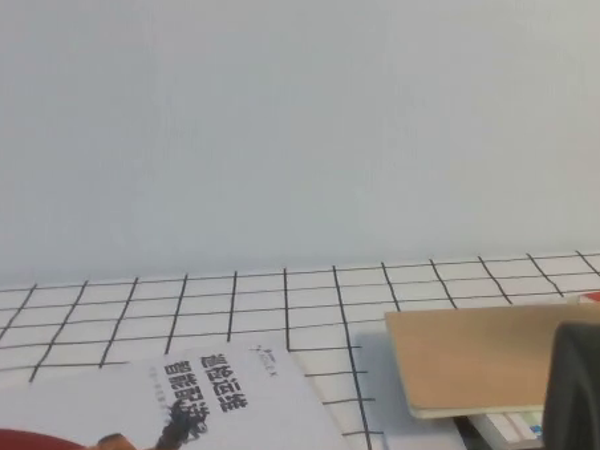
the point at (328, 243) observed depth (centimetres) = 78.3
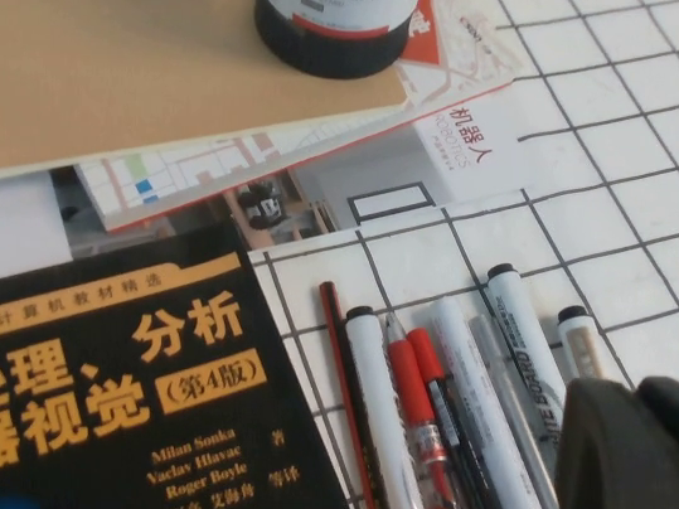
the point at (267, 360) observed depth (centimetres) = 29.7
